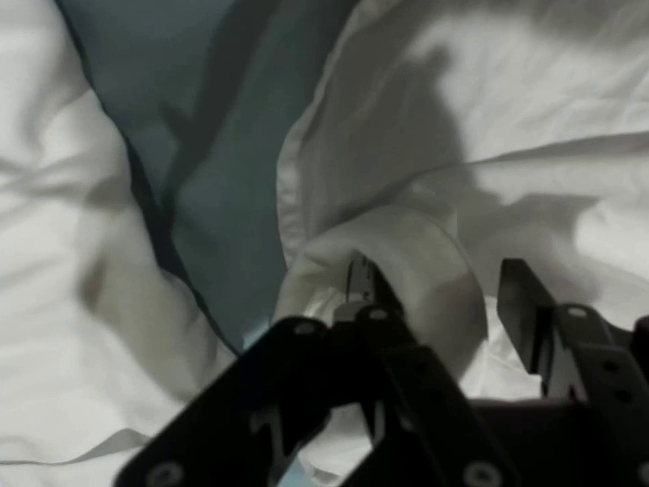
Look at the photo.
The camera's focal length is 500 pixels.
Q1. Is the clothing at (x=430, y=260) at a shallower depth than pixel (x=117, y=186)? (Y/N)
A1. Y

